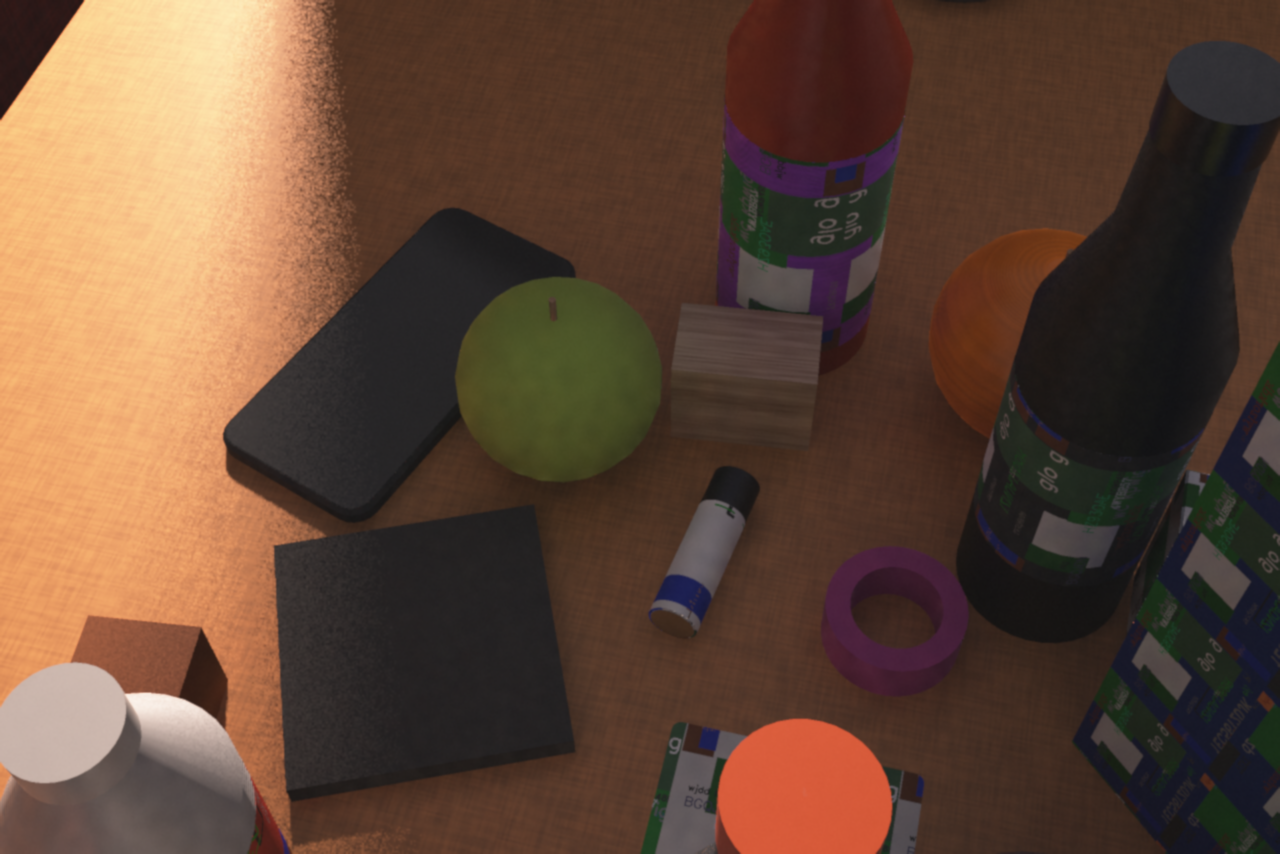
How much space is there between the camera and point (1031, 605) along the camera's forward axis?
1.715 feet

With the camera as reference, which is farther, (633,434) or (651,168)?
(651,168)

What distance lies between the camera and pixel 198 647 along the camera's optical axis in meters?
0.50

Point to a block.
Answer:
[745,376]

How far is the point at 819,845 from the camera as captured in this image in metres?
0.26

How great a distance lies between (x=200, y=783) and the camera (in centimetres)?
38.1

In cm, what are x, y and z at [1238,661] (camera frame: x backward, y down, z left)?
(-41.2, 6.3, -16.1)

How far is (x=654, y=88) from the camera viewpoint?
0.71m

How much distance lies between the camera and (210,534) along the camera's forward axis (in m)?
0.57

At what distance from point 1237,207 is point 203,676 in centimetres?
34.9

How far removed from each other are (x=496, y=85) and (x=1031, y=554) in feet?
1.15

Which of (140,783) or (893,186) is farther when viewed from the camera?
(893,186)

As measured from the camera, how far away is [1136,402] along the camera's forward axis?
427 mm

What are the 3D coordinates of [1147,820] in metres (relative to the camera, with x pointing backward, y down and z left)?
(-0.495, 0.127, -0.164)

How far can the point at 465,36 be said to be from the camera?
733mm

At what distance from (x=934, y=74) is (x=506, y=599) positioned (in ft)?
1.11

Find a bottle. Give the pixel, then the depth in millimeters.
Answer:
[1122, 361], 422 millimeters

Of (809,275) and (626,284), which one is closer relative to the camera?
(809,275)

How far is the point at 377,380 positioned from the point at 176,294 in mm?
105
